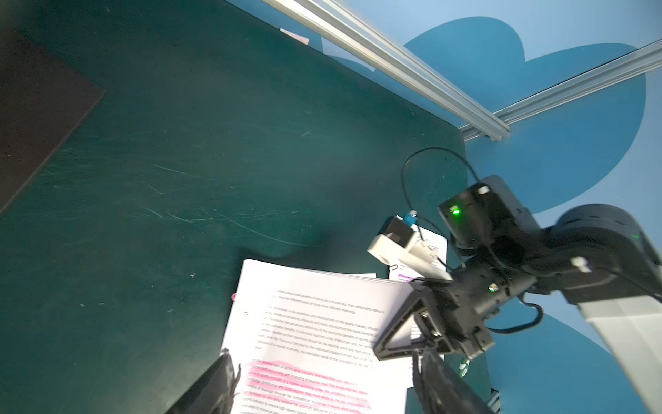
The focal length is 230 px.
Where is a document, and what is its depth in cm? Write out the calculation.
Position in the image: (307, 321)
Endpoints: (224, 337), (375, 337)
Apparent size = 375 - 224 = 151 px
Real size ~ 16.5 cm
Distance = focal length * real size / apparent size = 230 * 16.5 / 151 = 25.1 cm
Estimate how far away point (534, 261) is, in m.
0.216
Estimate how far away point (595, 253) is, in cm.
18.6
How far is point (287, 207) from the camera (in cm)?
31.3
